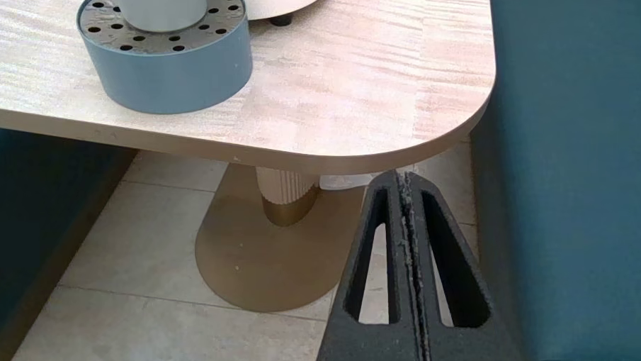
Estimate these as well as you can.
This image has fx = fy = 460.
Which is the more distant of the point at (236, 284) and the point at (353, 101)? the point at (236, 284)
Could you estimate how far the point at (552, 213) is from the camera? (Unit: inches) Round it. about 26 inches
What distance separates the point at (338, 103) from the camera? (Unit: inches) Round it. about 14 inches
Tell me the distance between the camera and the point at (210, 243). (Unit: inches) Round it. about 46 inches
